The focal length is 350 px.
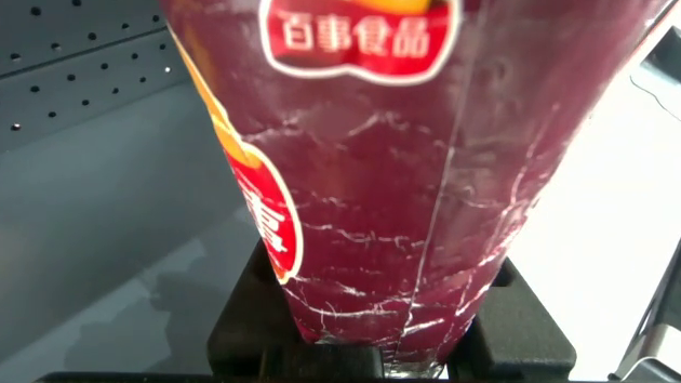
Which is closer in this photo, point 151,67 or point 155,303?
point 155,303

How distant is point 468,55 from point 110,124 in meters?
0.35

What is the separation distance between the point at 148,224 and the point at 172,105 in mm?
130

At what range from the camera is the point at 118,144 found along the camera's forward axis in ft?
0.97

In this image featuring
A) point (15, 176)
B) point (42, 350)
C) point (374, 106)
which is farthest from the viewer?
point (15, 176)

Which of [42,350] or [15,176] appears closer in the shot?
[42,350]

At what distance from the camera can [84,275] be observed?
0.23 metres

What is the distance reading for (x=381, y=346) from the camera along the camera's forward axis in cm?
7.0

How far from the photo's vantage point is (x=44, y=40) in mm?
251

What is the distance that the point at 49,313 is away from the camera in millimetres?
213

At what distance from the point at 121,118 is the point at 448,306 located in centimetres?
33.9

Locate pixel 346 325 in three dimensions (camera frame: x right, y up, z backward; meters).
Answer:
(0.001, -0.024, -0.065)

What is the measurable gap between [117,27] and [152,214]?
0.495 ft

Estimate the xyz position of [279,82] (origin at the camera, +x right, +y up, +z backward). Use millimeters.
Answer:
(-6, 11, -36)

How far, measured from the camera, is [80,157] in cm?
28.2

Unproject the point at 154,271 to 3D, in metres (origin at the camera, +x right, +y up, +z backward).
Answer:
(-0.125, -0.053, -0.240)

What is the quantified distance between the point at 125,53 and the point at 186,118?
68 millimetres

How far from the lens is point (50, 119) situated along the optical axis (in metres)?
0.28

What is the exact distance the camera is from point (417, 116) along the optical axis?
3.6cm

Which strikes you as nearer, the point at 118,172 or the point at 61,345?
the point at 61,345

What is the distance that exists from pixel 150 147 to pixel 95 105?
61mm

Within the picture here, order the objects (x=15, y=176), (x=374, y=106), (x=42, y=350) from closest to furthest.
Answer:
1. (x=374, y=106)
2. (x=42, y=350)
3. (x=15, y=176)

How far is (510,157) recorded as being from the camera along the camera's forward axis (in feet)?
0.13
